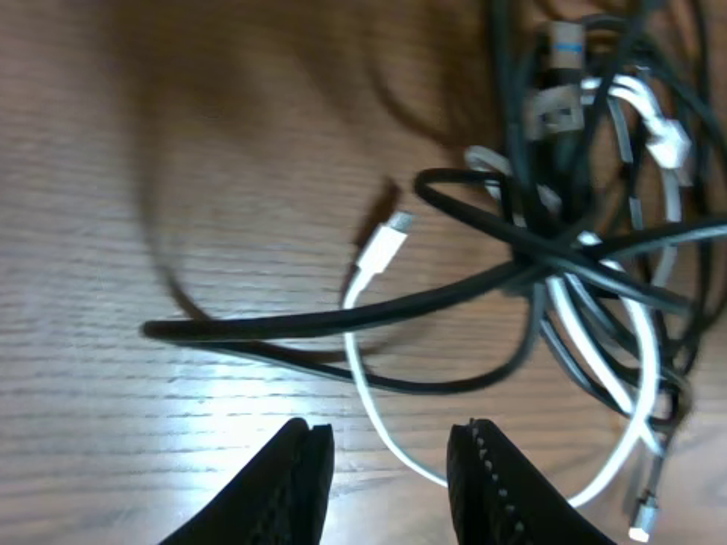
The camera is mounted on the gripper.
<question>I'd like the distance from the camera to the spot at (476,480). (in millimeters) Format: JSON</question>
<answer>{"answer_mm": 78}</answer>
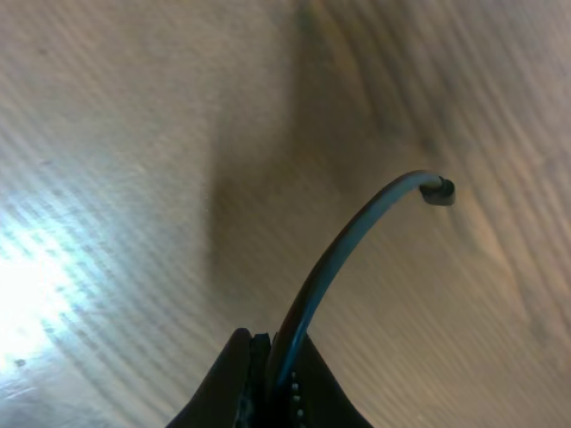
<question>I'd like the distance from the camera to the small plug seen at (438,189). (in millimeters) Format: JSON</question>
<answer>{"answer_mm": 206}</answer>
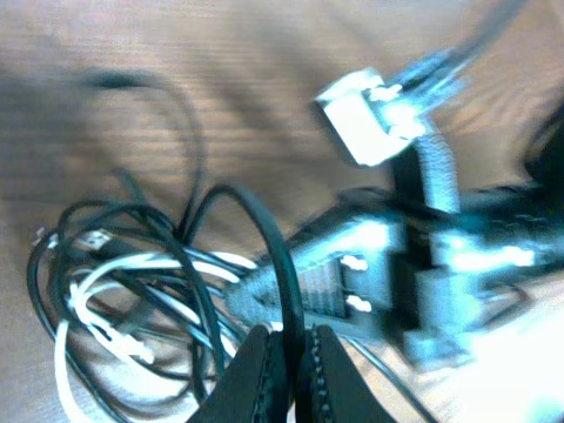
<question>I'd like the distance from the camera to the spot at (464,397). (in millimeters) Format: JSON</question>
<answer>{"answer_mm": 384}</answer>
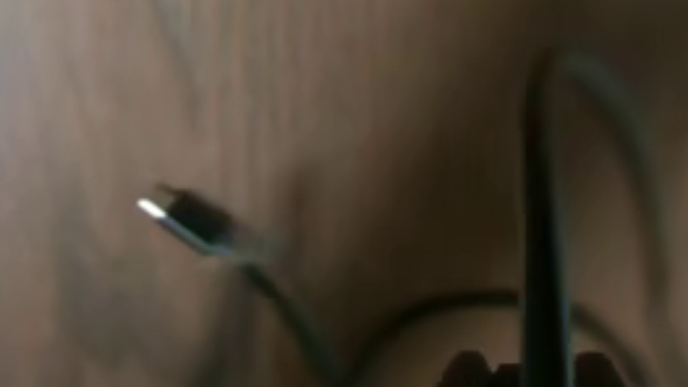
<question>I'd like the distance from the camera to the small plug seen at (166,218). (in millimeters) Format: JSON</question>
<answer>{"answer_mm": 281}</answer>
